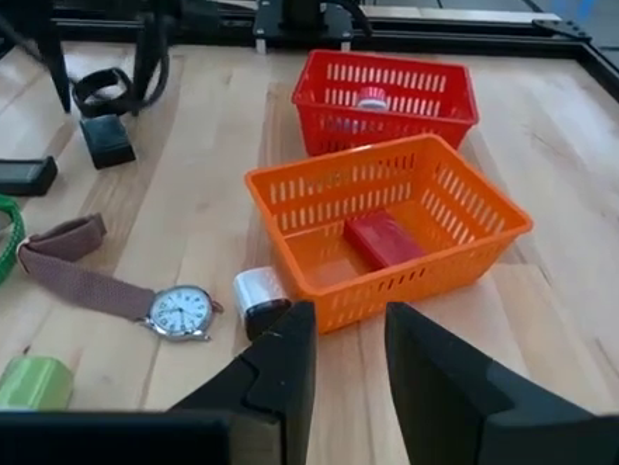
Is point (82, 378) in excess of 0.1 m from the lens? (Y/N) Y
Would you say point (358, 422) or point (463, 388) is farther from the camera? point (358, 422)
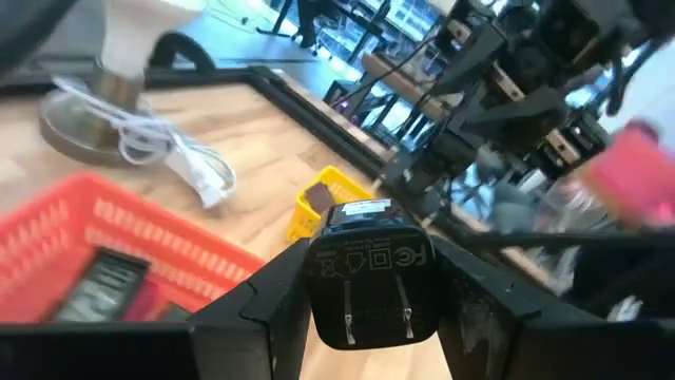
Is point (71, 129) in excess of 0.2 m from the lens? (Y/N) Y
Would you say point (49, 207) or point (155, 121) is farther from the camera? point (155, 121)
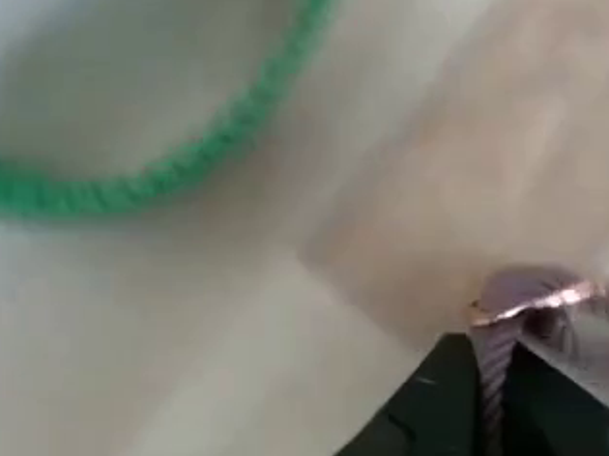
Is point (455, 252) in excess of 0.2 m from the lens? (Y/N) N
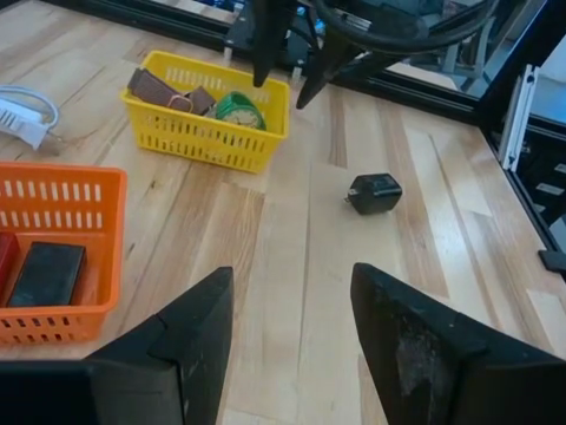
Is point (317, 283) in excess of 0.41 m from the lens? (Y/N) N
